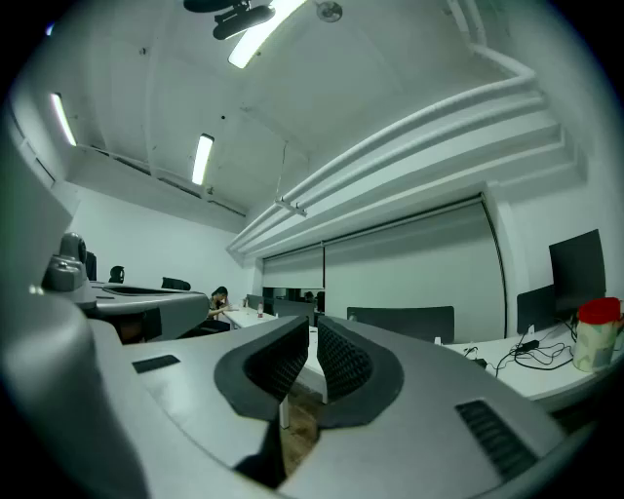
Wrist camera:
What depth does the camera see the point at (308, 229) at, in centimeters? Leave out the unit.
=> 214.2
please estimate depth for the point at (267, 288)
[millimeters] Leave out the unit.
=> 3153
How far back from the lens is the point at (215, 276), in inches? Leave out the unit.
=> 129.4
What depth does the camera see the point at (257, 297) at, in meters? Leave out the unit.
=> 2.568
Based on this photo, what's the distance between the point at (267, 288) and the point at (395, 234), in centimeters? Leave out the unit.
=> 277.4
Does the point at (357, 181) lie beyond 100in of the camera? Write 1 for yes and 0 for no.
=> 0
